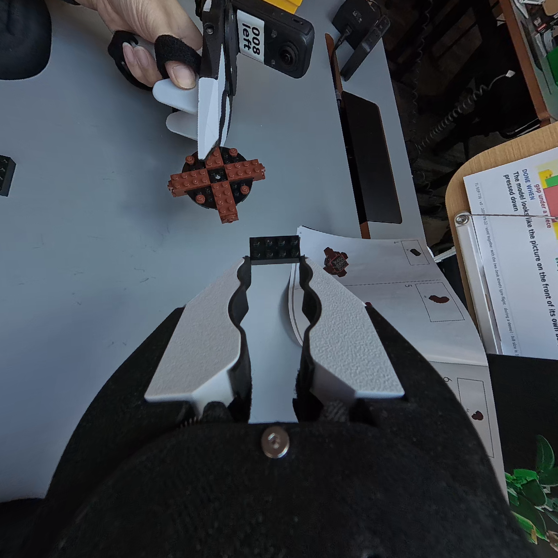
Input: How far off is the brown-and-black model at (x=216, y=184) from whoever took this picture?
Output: 20.7 centimetres
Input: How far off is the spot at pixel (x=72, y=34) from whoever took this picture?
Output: 24.6 centimetres
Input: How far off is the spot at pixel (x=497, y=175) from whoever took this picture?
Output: 25.4 centimetres
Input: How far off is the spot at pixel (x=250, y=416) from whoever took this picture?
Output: 26.0 centimetres
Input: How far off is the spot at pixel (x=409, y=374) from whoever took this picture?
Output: 6.8 centimetres
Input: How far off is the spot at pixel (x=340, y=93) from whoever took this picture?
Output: 43.5 centimetres
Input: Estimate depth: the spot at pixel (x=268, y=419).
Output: 26.8 centimetres
